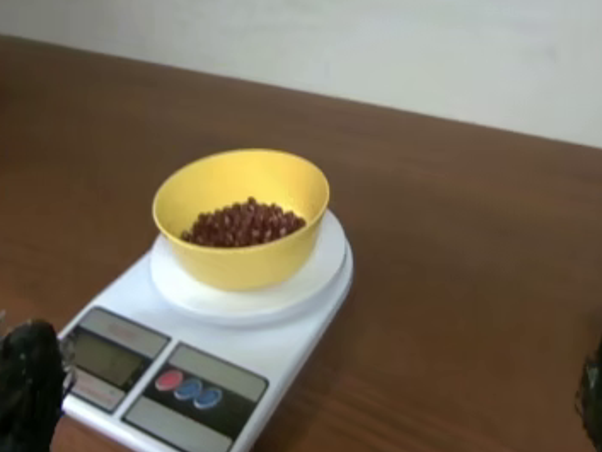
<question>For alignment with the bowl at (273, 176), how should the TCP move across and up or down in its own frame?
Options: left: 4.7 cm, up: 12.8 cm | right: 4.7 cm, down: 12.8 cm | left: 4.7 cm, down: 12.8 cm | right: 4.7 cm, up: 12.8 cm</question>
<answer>left: 4.7 cm, down: 12.8 cm</answer>
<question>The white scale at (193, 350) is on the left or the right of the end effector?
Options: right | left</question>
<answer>left</answer>
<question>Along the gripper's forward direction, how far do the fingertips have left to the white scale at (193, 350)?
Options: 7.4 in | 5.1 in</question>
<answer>7.4 in</answer>
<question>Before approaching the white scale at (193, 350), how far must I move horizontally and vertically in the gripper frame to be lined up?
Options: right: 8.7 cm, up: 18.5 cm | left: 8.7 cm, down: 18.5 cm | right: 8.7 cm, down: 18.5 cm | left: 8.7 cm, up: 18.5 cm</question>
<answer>left: 8.7 cm, down: 18.5 cm</answer>
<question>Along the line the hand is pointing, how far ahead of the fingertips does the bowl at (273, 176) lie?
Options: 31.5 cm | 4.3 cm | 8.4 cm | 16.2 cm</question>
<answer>31.5 cm</answer>
